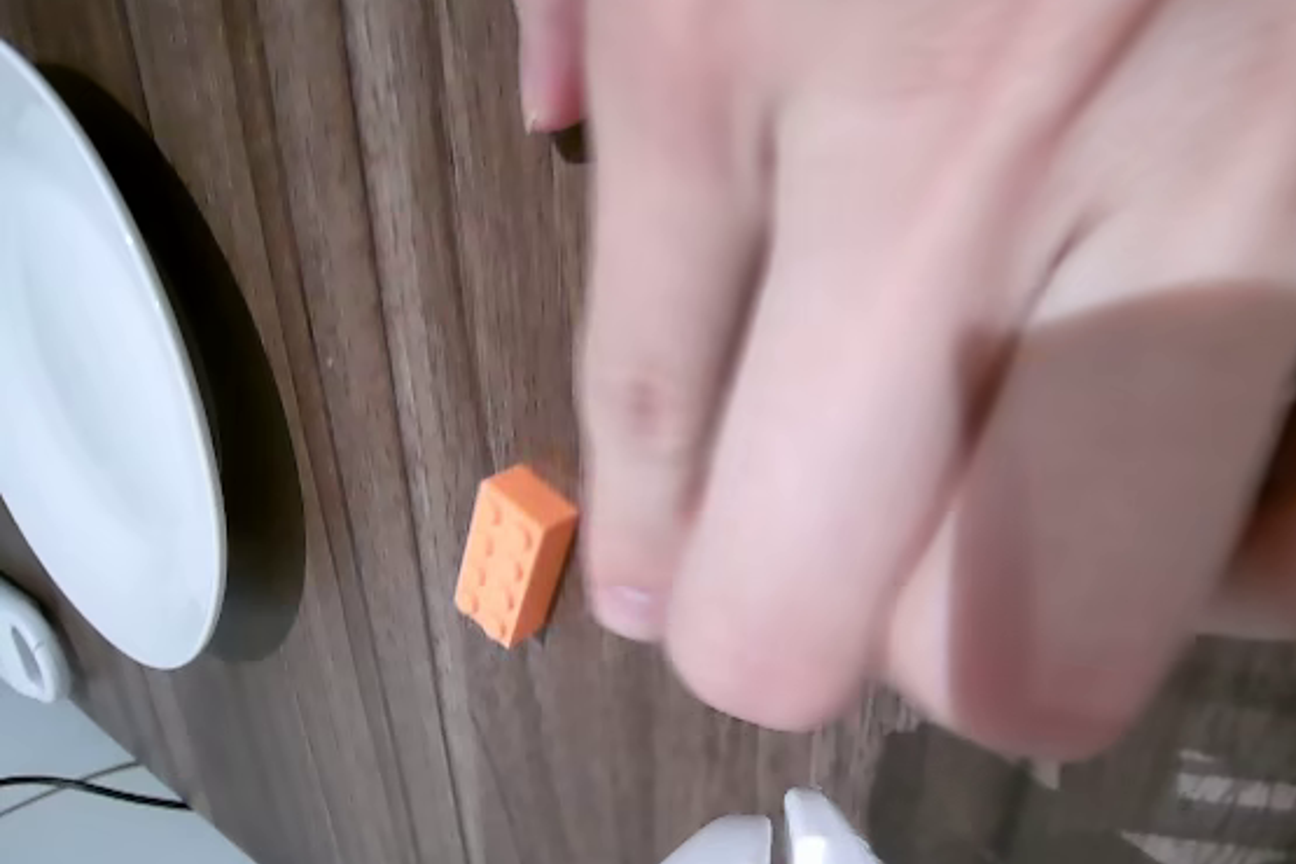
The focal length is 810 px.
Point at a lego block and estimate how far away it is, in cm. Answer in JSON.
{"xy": [517, 556], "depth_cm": 15.7}
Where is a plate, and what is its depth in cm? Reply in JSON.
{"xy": [94, 405], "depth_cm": 27.0}
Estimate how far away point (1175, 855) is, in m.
0.11
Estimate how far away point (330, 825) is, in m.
0.29
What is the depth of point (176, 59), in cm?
18.7
